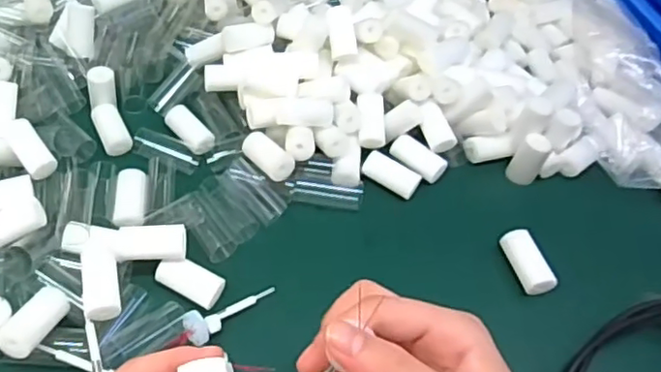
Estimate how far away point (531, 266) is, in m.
0.410
